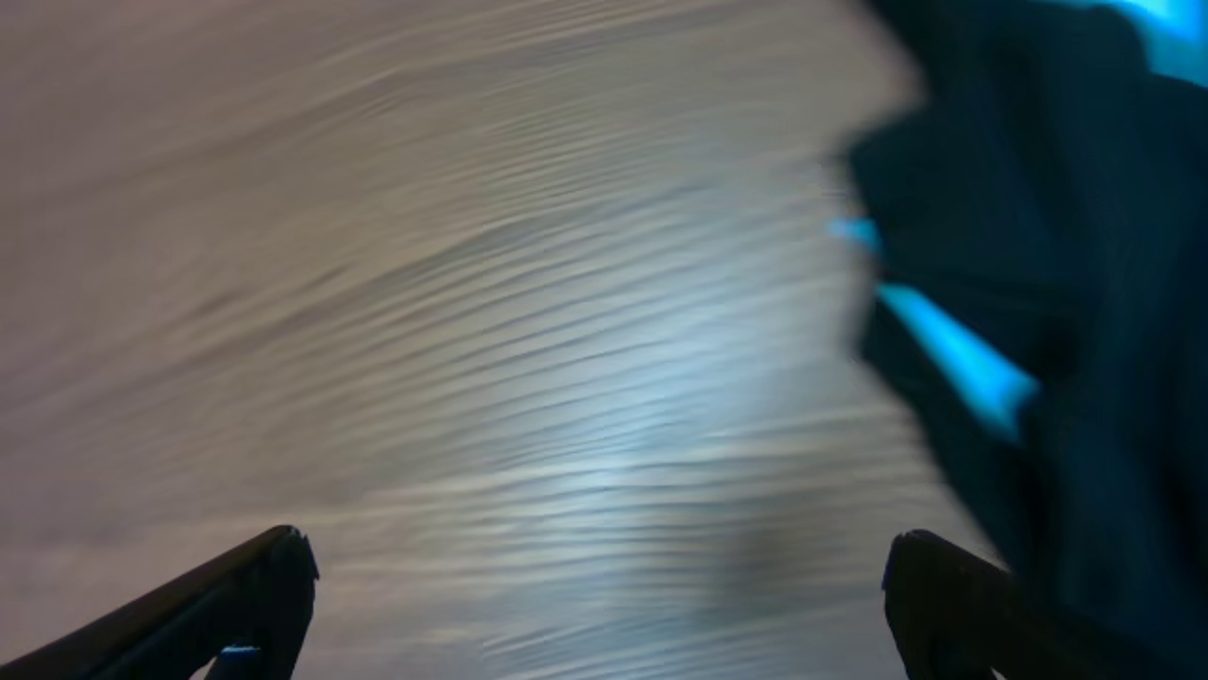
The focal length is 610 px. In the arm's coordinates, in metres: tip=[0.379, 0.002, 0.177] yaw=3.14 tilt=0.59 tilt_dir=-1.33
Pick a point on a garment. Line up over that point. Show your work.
Garment: pixel (1033, 180)
Where the gripper would land: (666, 472)
Gap right in the picture ≈ 0.146 m
Gap up in the picture ≈ 0.115 m
Picture right, in the arm's axes = (cos(yaw), sin(yaw)) = (cos(3.14), sin(3.14)) = (-1.000, 0.002)
Picture up, in the arm's axes = (-sin(yaw), cos(yaw)) = (-0.002, -1.000)
Move = gap right · picture right + gap up · picture up = 0.146 · (-1.000, 0.002) + 0.115 · (-0.002, -1.000) = (-0.146, -0.115) m
New position = tip + move = (0.379, 0.002) + (-0.146, -0.115) = (0.233, -0.113) m
Length of the move = √((-0.146)² + (-0.115)²) = 0.186 m
Lined up already (within 0.02 m)? 0.186 ≥ 0.02, so no
